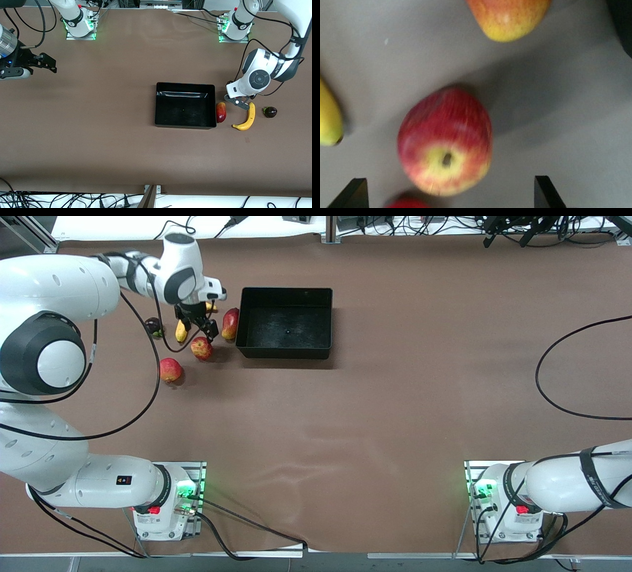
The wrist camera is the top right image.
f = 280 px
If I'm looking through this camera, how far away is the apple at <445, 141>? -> about 182 mm
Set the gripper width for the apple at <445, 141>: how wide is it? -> about 69 mm
